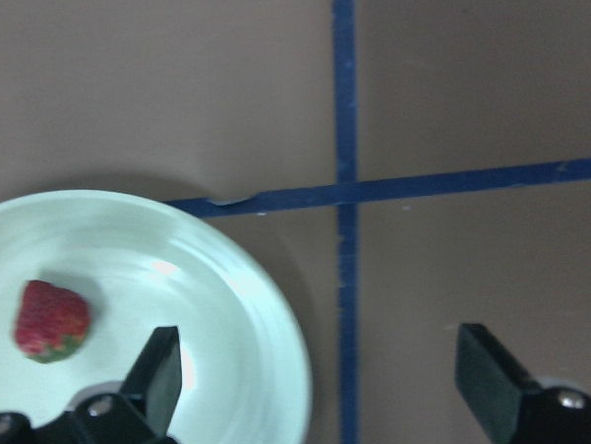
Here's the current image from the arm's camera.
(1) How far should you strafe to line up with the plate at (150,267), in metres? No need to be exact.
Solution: 0.07 to the left
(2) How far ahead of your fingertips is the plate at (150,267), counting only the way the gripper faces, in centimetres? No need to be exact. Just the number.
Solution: 5
